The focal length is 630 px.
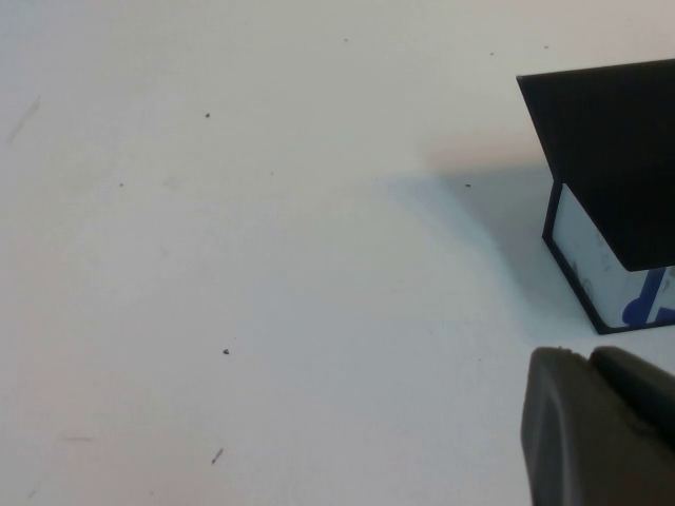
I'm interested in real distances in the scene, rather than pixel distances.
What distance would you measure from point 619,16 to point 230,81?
0.34 meters

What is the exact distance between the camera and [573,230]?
1.060ft

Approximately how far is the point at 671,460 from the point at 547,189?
1.121 feet

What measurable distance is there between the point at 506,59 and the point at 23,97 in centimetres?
41.0

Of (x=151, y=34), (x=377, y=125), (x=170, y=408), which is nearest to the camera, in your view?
(x=170, y=408)

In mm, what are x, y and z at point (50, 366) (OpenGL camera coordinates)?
(-146, -54, -331)

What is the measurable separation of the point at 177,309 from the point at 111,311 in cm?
3.8

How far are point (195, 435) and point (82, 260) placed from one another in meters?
0.15

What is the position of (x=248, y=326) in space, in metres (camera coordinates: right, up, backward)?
(-0.045, -0.035, -0.339)

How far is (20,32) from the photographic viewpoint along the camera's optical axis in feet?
2.16

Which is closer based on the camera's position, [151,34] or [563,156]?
[563,156]

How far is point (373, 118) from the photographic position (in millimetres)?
476

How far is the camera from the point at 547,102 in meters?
0.34

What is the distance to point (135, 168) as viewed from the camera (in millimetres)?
459

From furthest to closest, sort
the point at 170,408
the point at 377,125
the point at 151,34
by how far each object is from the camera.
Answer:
the point at 151,34
the point at 377,125
the point at 170,408

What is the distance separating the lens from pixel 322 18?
613 mm

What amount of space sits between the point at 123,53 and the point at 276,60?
0.498 feet

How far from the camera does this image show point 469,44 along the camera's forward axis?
1.786ft

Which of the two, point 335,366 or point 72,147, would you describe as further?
point 72,147

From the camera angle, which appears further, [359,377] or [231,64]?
[231,64]

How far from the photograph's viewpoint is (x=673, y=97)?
0.33 meters

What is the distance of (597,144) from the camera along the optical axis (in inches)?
12.52

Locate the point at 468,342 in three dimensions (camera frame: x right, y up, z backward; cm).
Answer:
(6.7, -4.0, -31.8)
